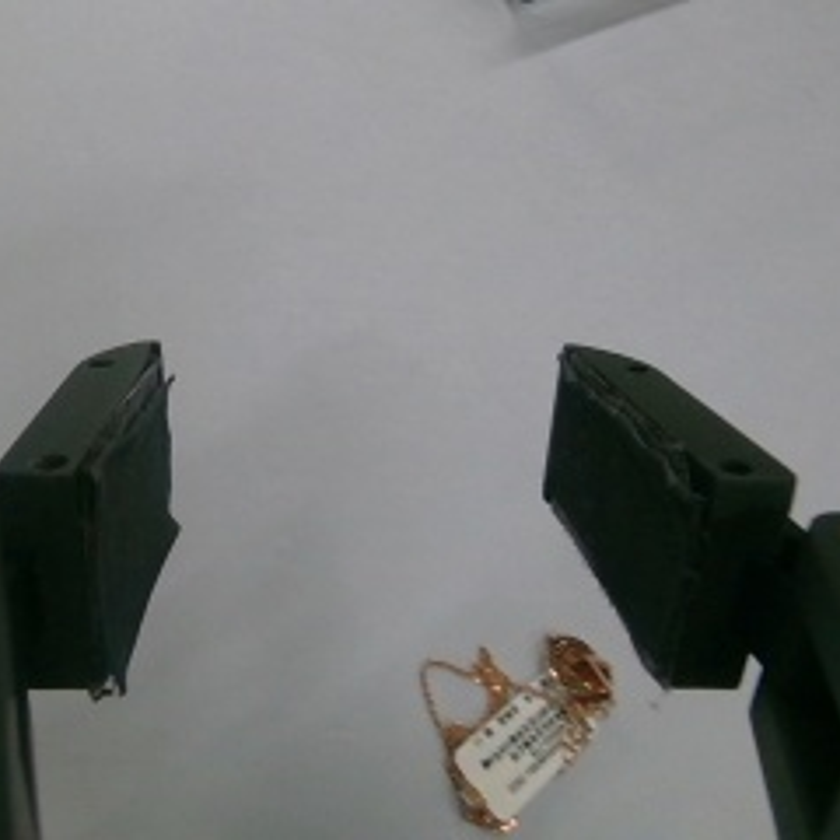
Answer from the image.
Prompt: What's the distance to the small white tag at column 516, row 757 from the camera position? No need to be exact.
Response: It's 15 centimeters away.

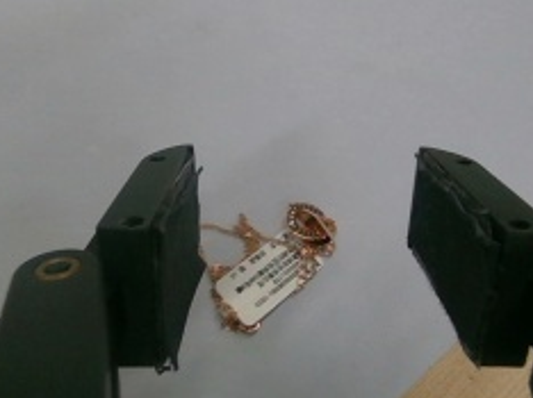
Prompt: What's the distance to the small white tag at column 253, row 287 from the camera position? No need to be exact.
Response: It's 14 centimeters away.

